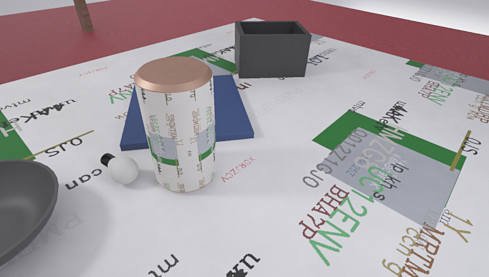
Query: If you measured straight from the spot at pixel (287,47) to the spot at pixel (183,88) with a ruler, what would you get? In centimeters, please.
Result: 31.3 cm
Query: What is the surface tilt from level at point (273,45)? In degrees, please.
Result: 90 deg
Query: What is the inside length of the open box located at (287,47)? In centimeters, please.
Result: 10.6 cm
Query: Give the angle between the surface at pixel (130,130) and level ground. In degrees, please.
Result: 0 deg
